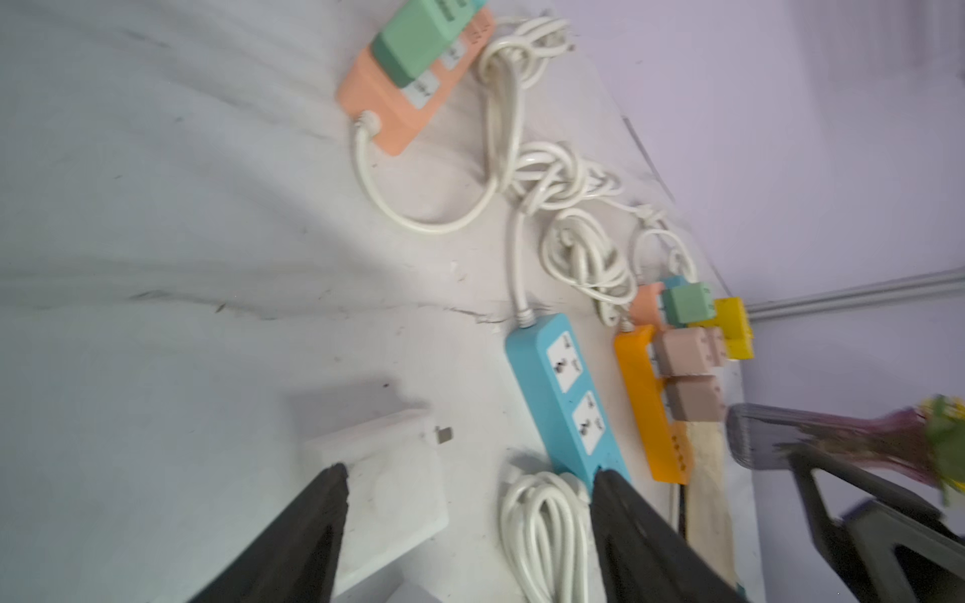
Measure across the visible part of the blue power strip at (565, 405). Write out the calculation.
Actual size ≈ 5.6 cm
Endpoints: (534, 418), (597, 394)
Size in pixels = √((597 − 534)² + (418 − 394)²) = 67 px
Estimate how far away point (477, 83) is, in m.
0.301
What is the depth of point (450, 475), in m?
0.206
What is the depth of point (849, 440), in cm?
50.1
